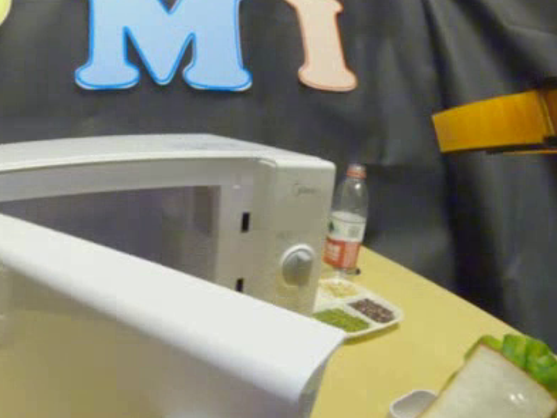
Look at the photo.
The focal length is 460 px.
Locate the microwave door and estimate the distance from the camera (m). (117, 367), 0.124 metres
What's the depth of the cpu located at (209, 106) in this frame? This photo doesn't show any cpu.
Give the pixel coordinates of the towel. This photo doesn't show any towel.
